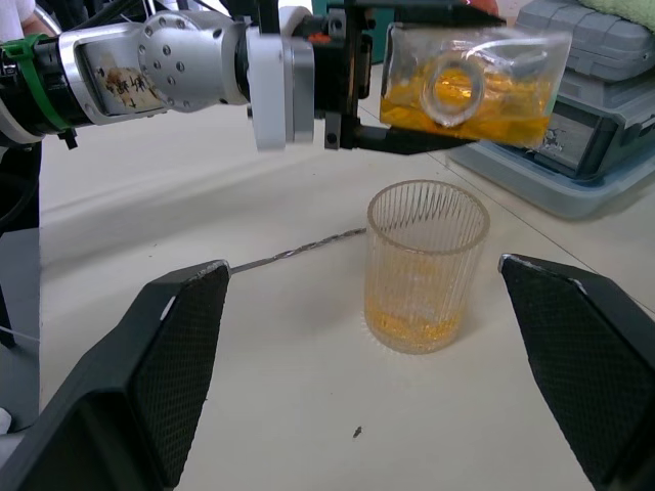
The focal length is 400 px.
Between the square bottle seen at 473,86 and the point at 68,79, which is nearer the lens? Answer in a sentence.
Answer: In the comparison between the point at 68,79 and the square bottle seen at 473,86, the closer to the camera is the square bottle seen at 473,86.
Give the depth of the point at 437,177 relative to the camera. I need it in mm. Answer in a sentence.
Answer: From the viewpoint of this photo, the point at 437,177 is 415 mm away.
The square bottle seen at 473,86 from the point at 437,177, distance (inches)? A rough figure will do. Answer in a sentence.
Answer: Taking depth into account, the square bottle seen at 473,86 and the point at 437,177 are 9 in apart.
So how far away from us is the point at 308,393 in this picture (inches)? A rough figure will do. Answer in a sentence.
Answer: Along the camera's viewing axis, the point at 308,393 is 10 in out.
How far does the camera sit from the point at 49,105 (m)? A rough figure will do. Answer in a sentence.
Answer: Relative to the camera, the point at 49,105 sits at a depth of 0.25 m.
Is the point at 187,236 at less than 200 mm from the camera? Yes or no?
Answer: No.
